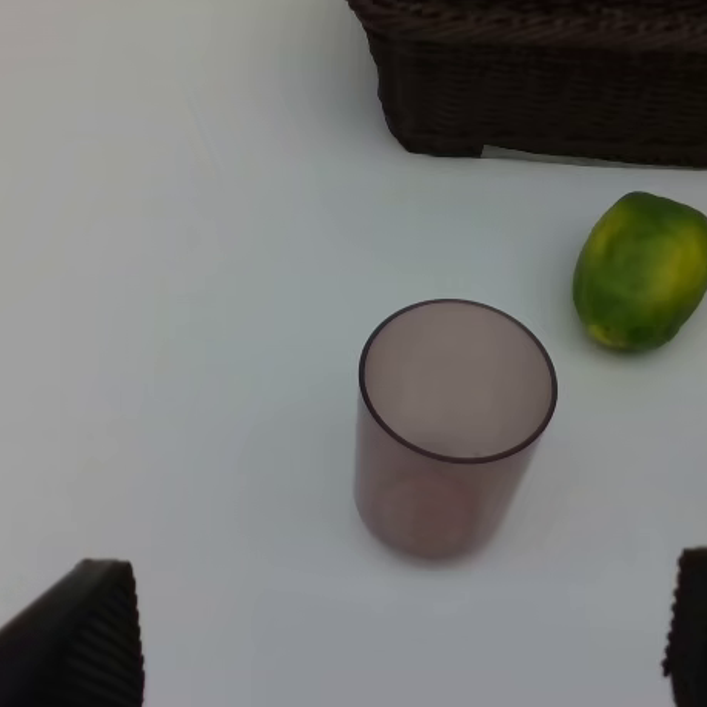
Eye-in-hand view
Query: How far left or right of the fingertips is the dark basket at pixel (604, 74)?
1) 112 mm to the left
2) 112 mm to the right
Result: 2
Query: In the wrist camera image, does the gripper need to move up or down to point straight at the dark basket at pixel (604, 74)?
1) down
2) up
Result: 2
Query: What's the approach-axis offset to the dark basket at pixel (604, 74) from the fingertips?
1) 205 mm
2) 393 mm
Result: 2
